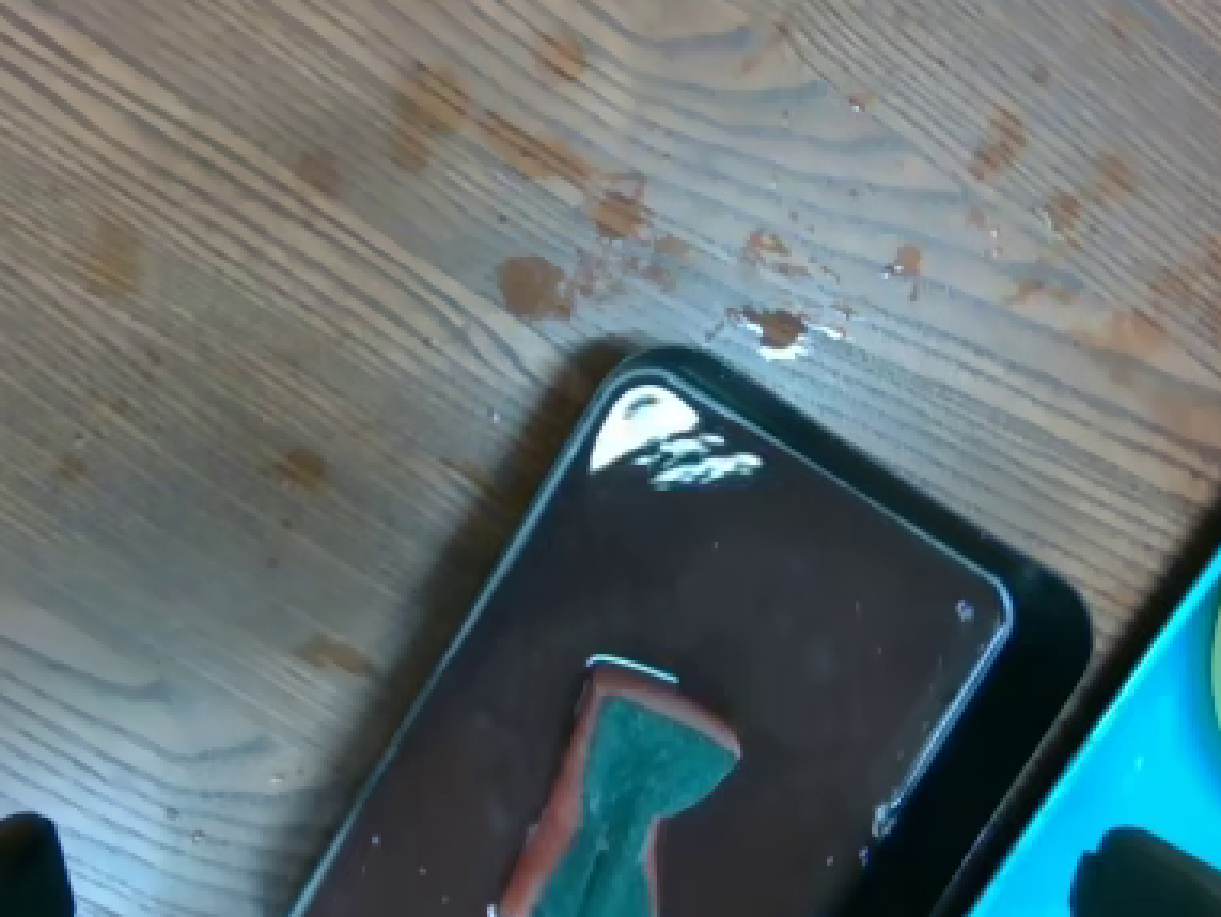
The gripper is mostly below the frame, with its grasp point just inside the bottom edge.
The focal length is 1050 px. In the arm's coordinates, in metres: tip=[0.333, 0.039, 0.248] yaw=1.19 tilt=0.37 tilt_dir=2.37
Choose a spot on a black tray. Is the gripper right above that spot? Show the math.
Black tray: pixel (828, 604)
Spot straight below the gripper: (457, 520)
Gap right in the image ≈ 0.128 m
Gap up in the image ≈ -0.029 m
Image right, in the arm's axes = (cos(yaw), sin(yaw)) = (cos(1.19), sin(1.19)) = (0.372, 0.928)
Image up, in the arm's axes = (-sin(yaw), cos(yaw)) = (-0.928, 0.372)
Move = gap right × image right + gap up × image up = 0.128 × (0.372, 0.928) + (-0.029) × (-0.928, 0.372) = (0.075, 0.108) m
Goal = tip + move = (0.333, 0.039) + (0.075, 0.108) = (0.408, 0.147) m
Distance to move = √(0.075² + 0.108²) = 0.131 m
Lined up (within 0.02 m)? 0.131 ≥ 0.02, so no
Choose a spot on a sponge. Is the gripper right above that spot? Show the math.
Sponge: pixel (620, 819)
Spot straight below the gripper: (457, 520)
Gap right in the image ≈ 0.053 m
Gap up in the image ≈ -0.096 m
Image right, in the arm's axes = (cos(yaw), sin(yaw)) = (cos(1.19), sin(1.19)) = (0.372, 0.928)
Image up, in the arm's axes = (-sin(yaw), cos(yaw)) = (-0.928, 0.372)
Move = gap right × image right + gap up × image up = 0.053 × (0.372, 0.928) + (-0.096) × (-0.928, 0.372) = (0.109, 0.013) m
Goal = tip + move = (0.333, 0.039) + (0.109, 0.013) = (0.442, 0.052) m
Distance to move = √(0.109² + 0.013²) = 0.110 m
Lined up (within 0.02 m)? 0.110 ≥ 0.02, so no
